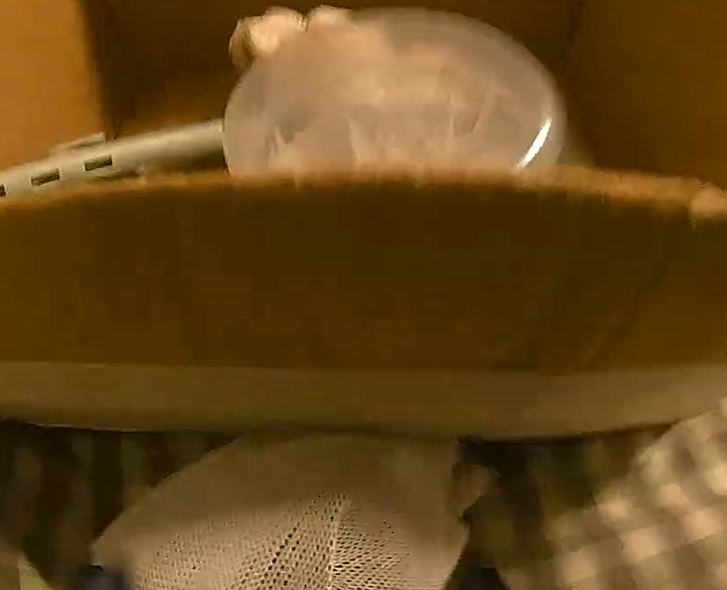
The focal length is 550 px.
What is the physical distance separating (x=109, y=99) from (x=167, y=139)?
0.308ft

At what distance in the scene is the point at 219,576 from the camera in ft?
0.28

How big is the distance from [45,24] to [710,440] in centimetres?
26.0

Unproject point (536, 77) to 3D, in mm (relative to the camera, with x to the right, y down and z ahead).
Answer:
(33, -42, 96)

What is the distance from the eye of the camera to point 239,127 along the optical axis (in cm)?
9.7

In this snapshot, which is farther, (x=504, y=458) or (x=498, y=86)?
(x=504, y=458)

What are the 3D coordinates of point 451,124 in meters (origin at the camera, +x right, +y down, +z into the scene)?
(0.016, -0.031, 0.095)

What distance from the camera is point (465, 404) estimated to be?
0.350 feet

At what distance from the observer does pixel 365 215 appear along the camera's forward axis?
0.208 ft

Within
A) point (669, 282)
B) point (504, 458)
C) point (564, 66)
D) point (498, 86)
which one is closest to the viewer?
point (669, 282)

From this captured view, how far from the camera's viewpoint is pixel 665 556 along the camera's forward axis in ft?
0.40

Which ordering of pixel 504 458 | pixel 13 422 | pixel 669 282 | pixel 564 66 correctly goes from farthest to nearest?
1. pixel 564 66
2. pixel 504 458
3. pixel 13 422
4. pixel 669 282

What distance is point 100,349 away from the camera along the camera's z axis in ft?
0.28

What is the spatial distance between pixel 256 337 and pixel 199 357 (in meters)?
0.01

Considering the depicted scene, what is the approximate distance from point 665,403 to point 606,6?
0.17 meters

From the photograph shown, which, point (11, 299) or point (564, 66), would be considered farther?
point (564, 66)

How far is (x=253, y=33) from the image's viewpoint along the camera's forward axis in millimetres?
167

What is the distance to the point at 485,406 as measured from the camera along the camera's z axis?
0.355 feet

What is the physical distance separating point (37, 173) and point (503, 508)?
0.509 feet

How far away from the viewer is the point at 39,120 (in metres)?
0.16

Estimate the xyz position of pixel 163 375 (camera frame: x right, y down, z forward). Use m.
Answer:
(-0.036, 0.014, 0.095)

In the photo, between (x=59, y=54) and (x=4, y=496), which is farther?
(x=59, y=54)

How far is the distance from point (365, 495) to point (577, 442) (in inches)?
3.53
